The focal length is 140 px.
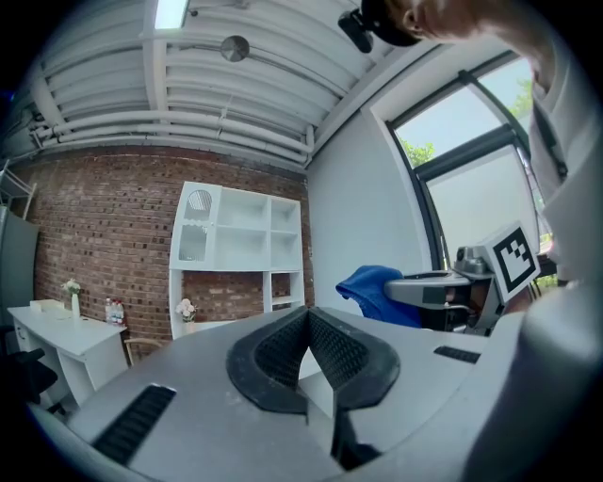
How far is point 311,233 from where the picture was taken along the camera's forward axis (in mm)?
1661

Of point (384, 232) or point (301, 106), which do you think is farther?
point (301, 106)

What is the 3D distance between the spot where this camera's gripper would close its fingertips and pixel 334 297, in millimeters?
1287

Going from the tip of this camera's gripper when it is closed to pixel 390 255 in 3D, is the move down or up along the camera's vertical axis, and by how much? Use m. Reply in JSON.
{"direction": "down", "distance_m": 0.057}

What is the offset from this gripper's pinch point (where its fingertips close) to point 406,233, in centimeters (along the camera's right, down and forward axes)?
(59.9, -8.5, 62.6)

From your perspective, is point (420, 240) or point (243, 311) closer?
point (420, 240)

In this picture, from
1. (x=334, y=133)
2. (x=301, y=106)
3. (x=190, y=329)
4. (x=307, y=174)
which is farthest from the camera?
(x=307, y=174)

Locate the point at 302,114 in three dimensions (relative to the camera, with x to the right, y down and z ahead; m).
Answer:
(-0.012, -1.404, 1.290)

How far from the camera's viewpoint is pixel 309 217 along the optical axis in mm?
1717

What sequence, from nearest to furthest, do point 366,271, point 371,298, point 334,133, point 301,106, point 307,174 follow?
point 371,298 → point 366,271 → point 301,106 → point 334,133 → point 307,174

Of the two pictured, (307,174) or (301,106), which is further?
(307,174)

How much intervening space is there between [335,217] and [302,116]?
1.228m

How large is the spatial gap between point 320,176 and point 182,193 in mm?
1392

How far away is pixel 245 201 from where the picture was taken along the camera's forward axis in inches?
47.23

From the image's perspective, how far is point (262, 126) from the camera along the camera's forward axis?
1380 millimetres

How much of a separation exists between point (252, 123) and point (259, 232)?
1313 millimetres

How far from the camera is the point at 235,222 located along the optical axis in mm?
1194

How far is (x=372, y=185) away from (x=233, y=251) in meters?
1.270

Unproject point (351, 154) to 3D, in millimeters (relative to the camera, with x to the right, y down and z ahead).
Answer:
(458, -810, 1205)

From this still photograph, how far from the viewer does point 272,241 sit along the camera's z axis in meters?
1.340

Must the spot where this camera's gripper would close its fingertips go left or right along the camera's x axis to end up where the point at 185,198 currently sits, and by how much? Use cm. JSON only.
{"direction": "left", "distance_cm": 85.5}

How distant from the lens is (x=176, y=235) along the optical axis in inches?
29.65

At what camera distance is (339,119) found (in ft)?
3.924

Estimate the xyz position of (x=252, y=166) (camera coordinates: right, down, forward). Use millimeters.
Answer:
(-589, -848, 1486)

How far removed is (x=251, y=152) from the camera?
133.8 cm

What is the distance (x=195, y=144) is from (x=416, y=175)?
2067 millimetres

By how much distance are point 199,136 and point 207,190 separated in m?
0.727
